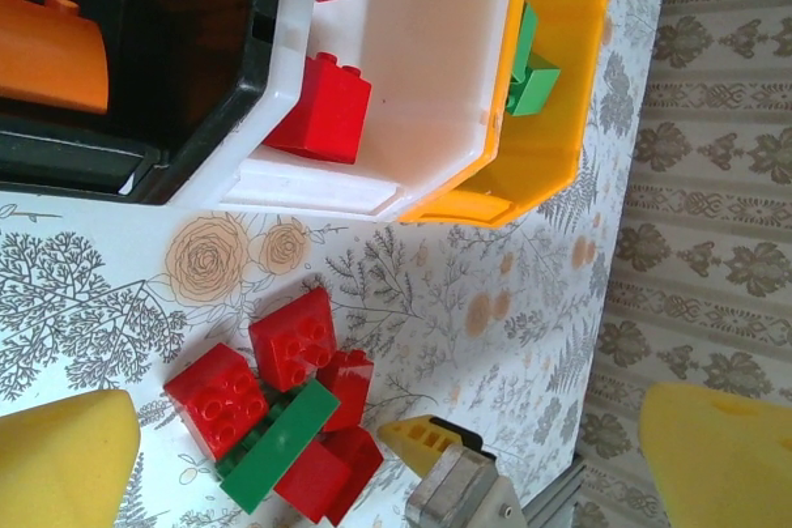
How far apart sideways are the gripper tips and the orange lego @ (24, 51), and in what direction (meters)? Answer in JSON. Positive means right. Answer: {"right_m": -0.098}
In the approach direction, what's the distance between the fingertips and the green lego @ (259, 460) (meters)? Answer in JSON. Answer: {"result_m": 0.092}
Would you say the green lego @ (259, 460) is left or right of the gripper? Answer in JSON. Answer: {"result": "left"}
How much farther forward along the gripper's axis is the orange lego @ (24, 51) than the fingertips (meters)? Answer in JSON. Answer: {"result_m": 0.073}
